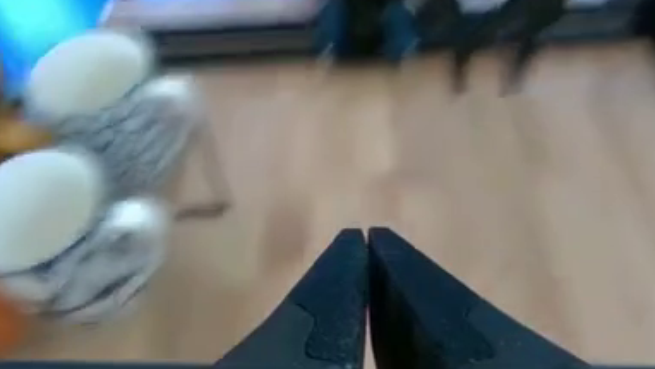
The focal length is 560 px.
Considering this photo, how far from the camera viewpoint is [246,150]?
22.97 inches

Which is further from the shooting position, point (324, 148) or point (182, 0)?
point (182, 0)

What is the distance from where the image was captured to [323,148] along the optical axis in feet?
1.895

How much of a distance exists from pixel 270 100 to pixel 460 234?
256 millimetres

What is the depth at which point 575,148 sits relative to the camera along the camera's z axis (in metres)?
0.549

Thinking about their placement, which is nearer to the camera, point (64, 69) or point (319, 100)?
point (64, 69)

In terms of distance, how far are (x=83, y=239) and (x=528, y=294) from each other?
0.350m

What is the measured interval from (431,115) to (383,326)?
1.697 feet

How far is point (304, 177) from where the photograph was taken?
0.561 metres

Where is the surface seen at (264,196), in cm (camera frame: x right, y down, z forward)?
(-6.3, 1.1, 55.1)

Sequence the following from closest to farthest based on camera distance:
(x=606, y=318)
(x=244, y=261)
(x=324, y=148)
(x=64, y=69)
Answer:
(x=64, y=69) < (x=606, y=318) < (x=244, y=261) < (x=324, y=148)

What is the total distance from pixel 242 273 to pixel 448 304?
444mm

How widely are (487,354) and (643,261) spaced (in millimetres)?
488

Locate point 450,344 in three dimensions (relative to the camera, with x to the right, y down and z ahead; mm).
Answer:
(14, 18, 65)

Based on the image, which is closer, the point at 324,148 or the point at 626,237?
the point at 626,237

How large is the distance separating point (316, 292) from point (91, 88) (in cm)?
35.7

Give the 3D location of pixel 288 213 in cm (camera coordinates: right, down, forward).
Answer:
(-3.8, 2.8, 53.9)

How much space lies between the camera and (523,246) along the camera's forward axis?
497mm

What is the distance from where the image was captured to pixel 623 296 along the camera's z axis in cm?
46.3

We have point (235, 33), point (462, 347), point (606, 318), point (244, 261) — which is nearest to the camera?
point (462, 347)

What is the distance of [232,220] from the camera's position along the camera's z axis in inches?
21.11

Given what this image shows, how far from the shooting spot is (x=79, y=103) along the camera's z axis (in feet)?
1.233

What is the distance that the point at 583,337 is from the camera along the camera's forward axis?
0.444 meters
